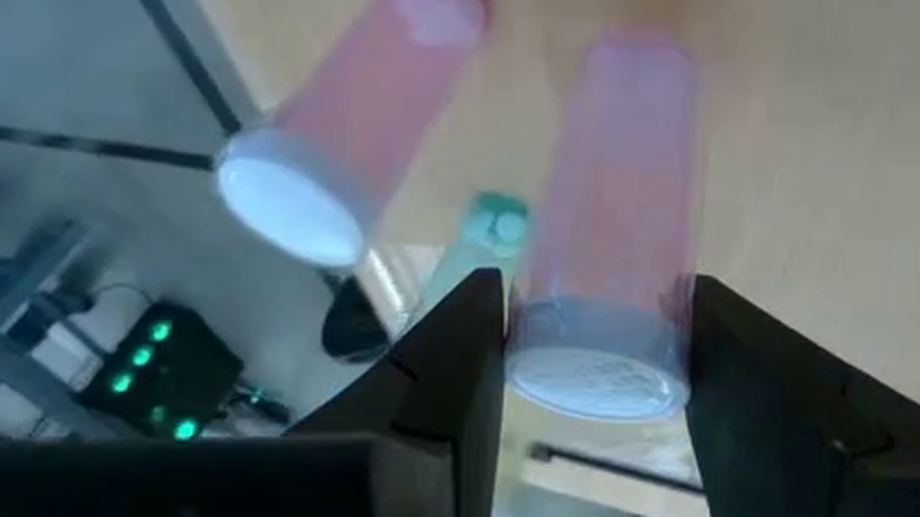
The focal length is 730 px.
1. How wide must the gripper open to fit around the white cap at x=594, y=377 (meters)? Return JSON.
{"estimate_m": 0.022}
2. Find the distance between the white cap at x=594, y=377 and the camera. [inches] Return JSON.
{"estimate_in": 3.6}
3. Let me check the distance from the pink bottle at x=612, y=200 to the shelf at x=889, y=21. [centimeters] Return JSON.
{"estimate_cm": 6.4}
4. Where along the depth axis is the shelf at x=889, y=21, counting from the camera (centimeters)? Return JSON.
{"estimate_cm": 12.7}
